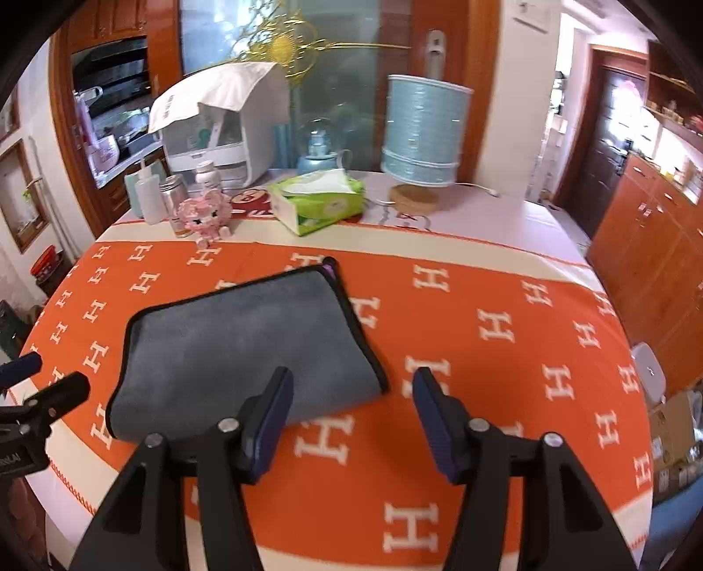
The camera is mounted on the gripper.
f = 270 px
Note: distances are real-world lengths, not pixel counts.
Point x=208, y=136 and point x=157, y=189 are 17.7cm apart.
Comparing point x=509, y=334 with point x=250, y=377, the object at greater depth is point x=509, y=334.
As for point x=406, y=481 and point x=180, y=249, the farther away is point x=180, y=249.
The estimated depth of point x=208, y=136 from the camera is 47.8cm.
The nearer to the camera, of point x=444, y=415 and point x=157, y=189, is point x=444, y=415.
